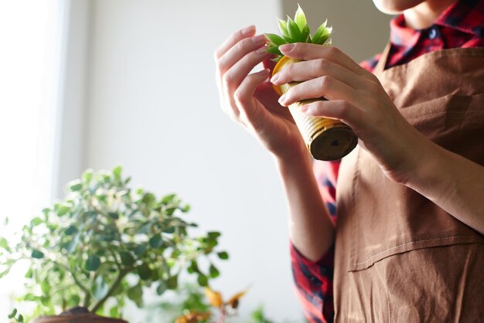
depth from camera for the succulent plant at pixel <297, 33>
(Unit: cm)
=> Around 84.9cm.
